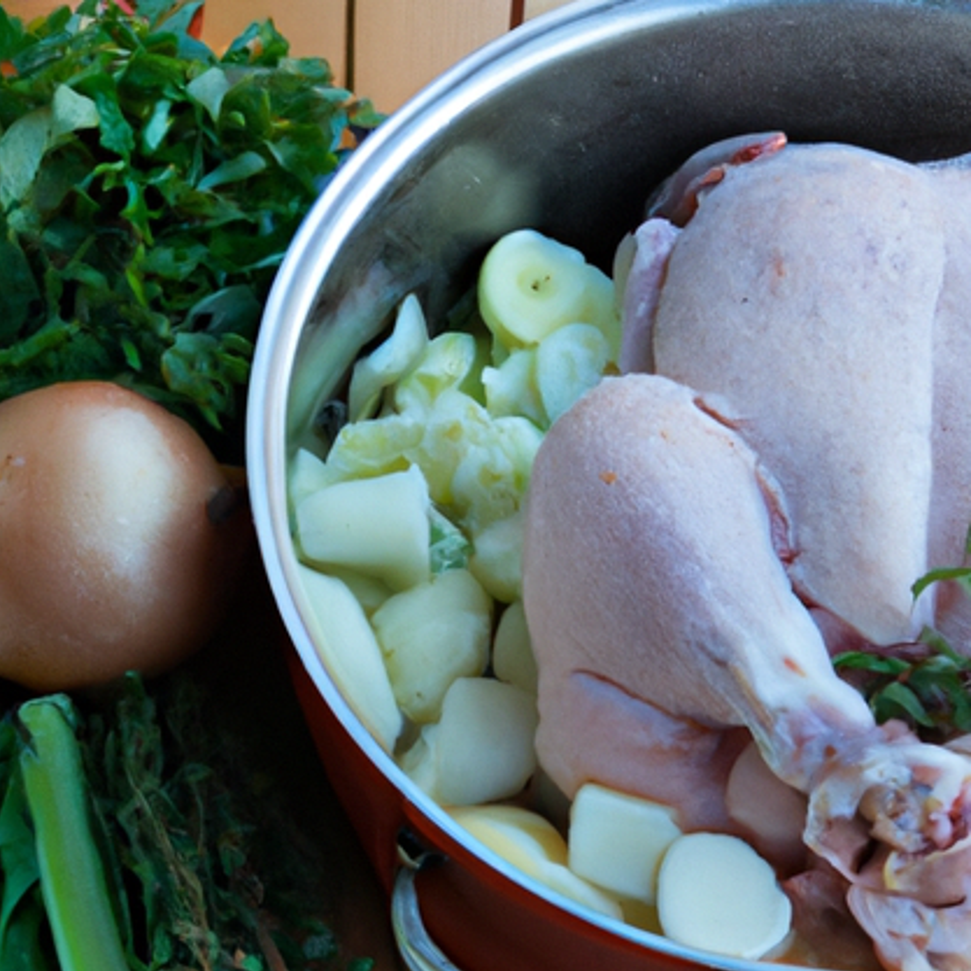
what length is the sliced white vegetable at (352,655) -> Around 52 mm long.
What distance separates the brown onion from the camera? -> That's 488 mm.
what is distance of the sliced white vegetable at (352,655) to the camera -> Approximately 468 mm.
